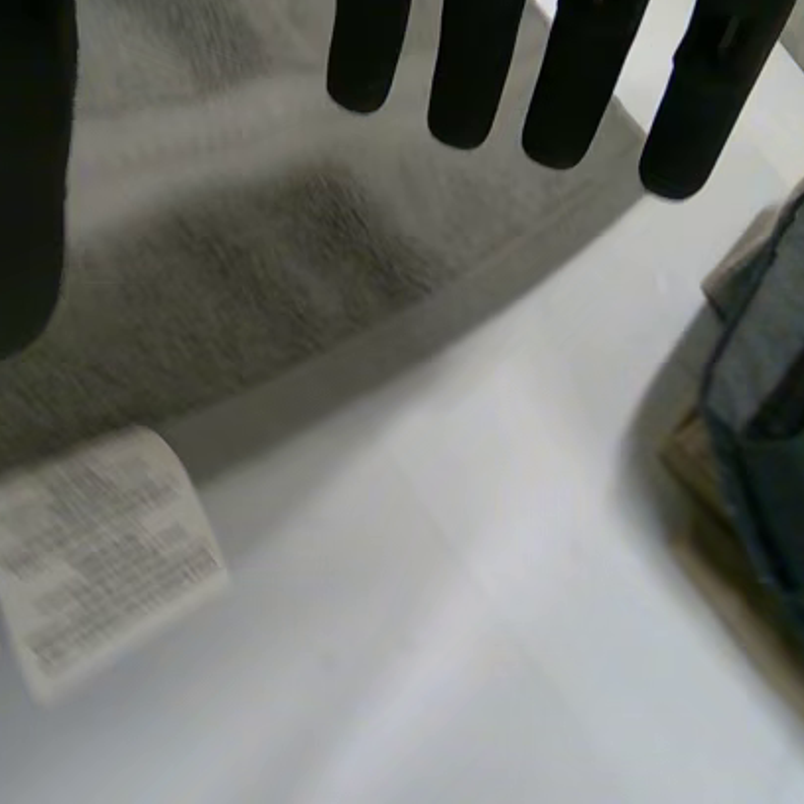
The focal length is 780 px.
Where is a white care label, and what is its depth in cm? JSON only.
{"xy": [95, 548], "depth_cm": 17.6}
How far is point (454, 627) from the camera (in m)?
0.22
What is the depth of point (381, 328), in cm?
24.8
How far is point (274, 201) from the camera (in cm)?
24.7
